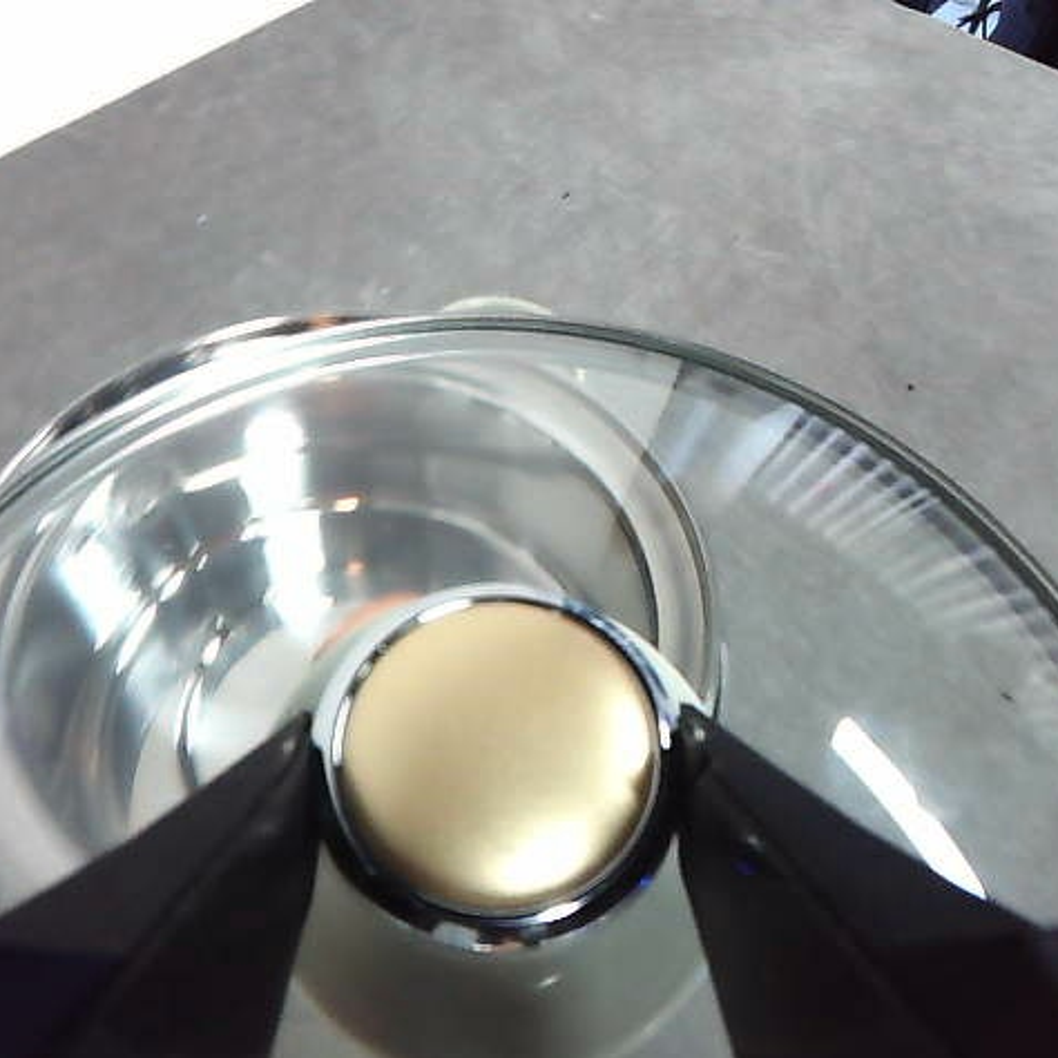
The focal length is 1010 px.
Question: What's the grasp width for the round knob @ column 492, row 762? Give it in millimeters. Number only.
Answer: 42

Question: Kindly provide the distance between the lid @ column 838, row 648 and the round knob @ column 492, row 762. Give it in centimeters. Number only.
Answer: 39

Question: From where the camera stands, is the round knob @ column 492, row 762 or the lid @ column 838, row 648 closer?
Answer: round knob

